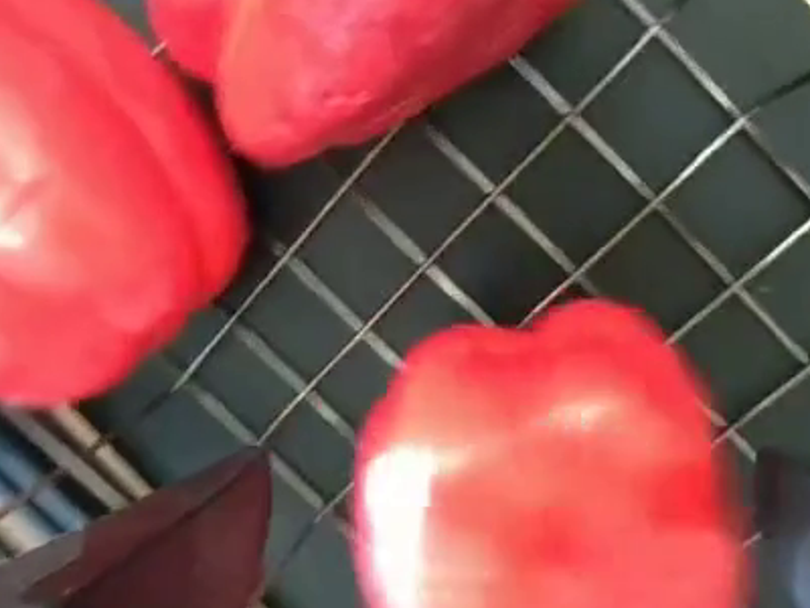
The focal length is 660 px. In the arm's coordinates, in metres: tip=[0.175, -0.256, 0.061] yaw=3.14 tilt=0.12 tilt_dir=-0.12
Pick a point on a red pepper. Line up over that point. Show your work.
Red pepper: pixel (27, 232)
Going straight down, the gripper lands at: (517, 473)
Offset right in the image ~ -0.088 m
Offset up in the image ~ 0.038 m
Image right, in the arm's axes = (cos(yaw), sin(yaw)) = (cos(3.14), sin(3.14)) = (-1.000, 0.002)
Image up, in the arm's axes = (-sin(yaw), cos(yaw)) = (-0.002, -1.000)
Move = offset right * image right + offset up * image up = -0.088 * (-1.000, 0.002) + 0.038 * (-0.002, -1.000) = (0.088, -0.038) m
Target = tip + move = (0.175, -0.256) + (0.088, -0.038) = (0.263, -0.294) m
Distance to move = sqrt(0.088**2 + (-0.038)**2) = 0.096 m
Lined up to begin with (within 0.02 m)? 0.096 >= 0.02, so no
